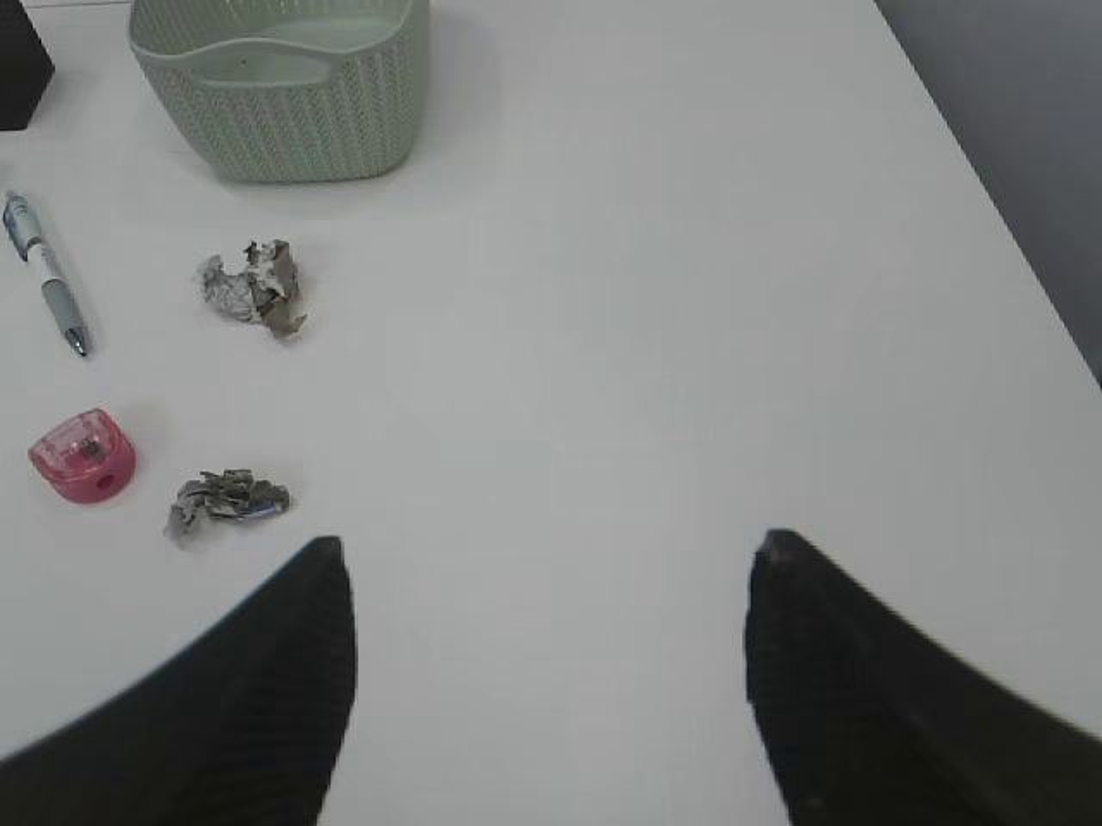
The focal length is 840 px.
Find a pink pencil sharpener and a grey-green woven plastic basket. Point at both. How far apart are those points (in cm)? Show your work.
Pink pencil sharpener: at (80, 455), depth ≈ 37.4 cm
Grey-green woven plastic basket: at (284, 88), depth ≈ 43.9 cm
Offset across the image ≈ 19.6 cm
Depth offset = 43.9 - 37.4 = 6.5 cm
Distance = √(offset across the image² + depth offset²) = √(19.6² + 6.5²) = 20.6 cm
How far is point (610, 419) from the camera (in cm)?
40.6
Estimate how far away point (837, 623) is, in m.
0.09
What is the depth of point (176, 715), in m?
0.07
